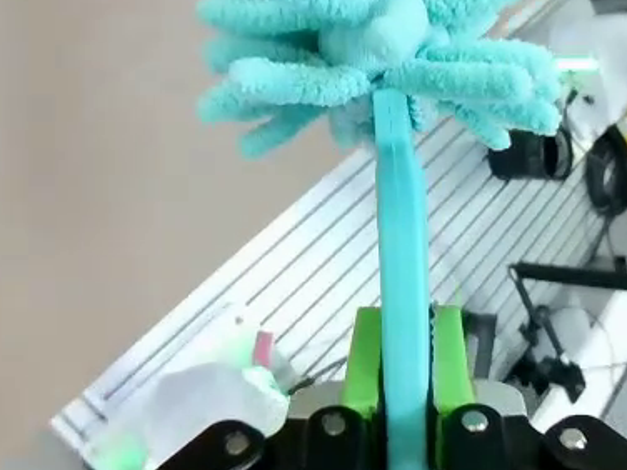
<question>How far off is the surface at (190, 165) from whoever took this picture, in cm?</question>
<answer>Approximately 47.3 centimeters.</answer>
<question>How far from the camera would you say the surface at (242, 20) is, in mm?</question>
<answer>Approximately 125 millimeters.</answer>
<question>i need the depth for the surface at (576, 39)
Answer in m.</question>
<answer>Approximately 0.869 meters.</answer>
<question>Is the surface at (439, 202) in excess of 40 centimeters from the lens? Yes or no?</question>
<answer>Yes.</answer>
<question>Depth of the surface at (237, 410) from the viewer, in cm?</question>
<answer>Approximately 55.6 centimeters.</answer>
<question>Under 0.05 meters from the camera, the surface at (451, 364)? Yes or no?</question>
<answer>No.</answer>
